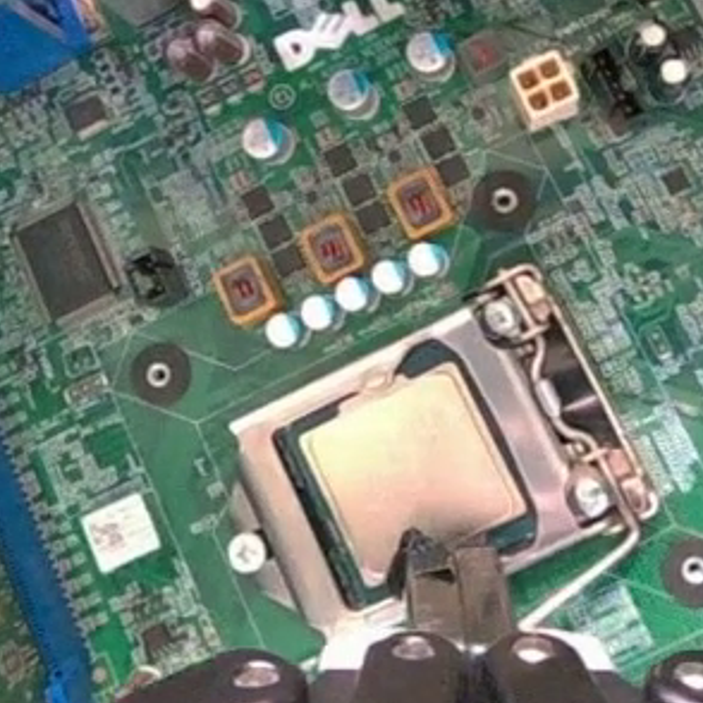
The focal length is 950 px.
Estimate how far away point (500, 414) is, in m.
0.172
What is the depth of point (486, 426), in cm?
17.2
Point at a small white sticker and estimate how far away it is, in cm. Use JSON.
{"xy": [123, 534], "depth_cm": 18.3}
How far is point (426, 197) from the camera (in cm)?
17.7
